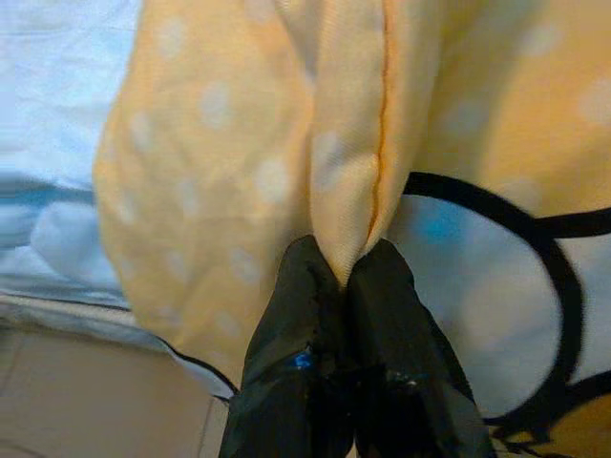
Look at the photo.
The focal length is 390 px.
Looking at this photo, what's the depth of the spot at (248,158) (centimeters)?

10 centimeters.

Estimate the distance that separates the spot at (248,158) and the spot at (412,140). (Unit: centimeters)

4 centimeters.

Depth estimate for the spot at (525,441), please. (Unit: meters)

0.13 meters.

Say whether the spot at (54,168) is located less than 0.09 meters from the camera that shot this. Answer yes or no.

No.

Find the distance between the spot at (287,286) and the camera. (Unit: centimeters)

7 centimeters.

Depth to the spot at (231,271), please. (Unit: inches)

5 inches.

